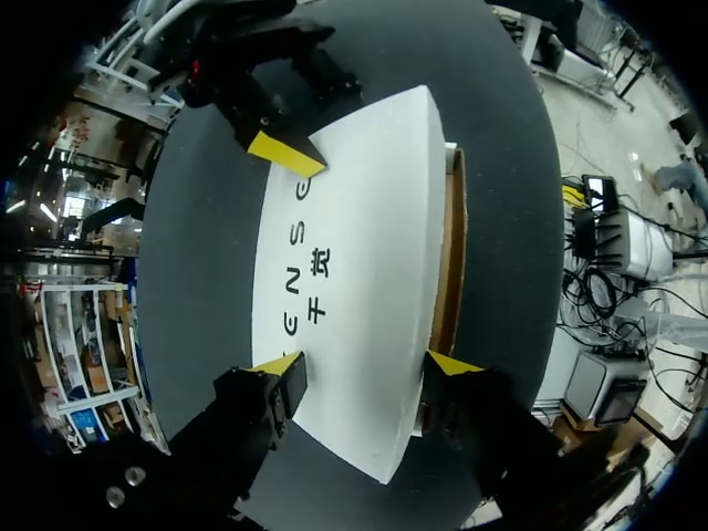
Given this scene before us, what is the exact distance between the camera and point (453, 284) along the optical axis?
0.451 ft

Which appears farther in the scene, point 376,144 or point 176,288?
point 176,288

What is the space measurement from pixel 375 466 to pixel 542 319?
0.163 metres

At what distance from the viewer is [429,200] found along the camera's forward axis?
0.297 feet

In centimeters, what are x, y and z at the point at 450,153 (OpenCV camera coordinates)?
(5.5, -7.6, 12.6)

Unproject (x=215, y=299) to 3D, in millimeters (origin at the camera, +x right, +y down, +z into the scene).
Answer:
(-185, 32, 246)

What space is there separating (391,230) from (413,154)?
0.118ft

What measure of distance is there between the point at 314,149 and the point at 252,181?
16.1cm

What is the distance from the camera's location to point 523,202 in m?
0.152

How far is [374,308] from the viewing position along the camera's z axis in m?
0.101

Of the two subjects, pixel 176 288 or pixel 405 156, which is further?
pixel 176 288

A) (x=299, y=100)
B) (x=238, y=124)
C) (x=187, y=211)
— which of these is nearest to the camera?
(x=238, y=124)

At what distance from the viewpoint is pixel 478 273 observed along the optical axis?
0.537 feet

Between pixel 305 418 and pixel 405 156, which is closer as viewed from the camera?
pixel 405 156

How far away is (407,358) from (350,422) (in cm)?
5.5

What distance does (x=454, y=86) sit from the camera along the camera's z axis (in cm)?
16.8

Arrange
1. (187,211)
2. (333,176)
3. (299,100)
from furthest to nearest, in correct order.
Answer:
1. (187,211)
2. (299,100)
3. (333,176)

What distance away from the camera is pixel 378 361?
0.099m

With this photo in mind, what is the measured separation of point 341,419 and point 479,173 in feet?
0.670

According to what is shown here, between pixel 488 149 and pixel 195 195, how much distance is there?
38.0 centimetres

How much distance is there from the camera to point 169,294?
288 mm

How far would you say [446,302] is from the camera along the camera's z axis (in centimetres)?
14.0

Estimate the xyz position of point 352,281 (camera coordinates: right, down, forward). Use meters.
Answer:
(-0.006, 0.004, 0.109)
